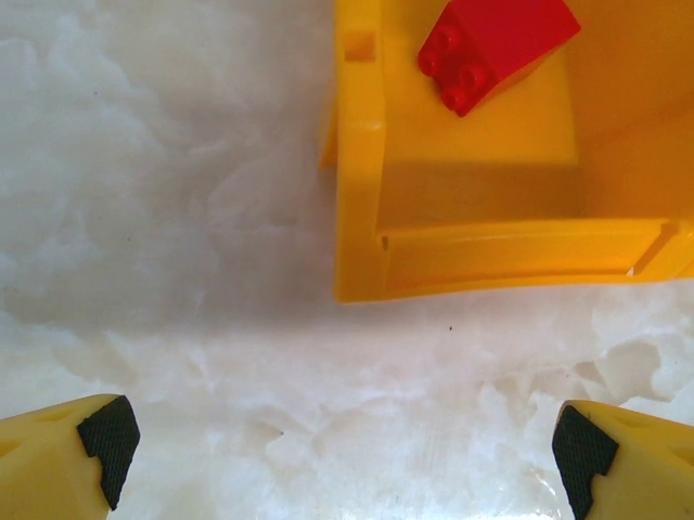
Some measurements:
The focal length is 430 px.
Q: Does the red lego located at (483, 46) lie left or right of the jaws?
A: Right.
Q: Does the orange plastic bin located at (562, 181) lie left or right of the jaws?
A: Right.
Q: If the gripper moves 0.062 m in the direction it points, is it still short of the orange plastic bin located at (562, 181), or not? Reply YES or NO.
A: YES.
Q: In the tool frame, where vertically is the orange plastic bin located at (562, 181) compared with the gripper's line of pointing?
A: Up 0.025 m.
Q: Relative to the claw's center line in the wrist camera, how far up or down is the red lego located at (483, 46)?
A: Up 0.075 m.
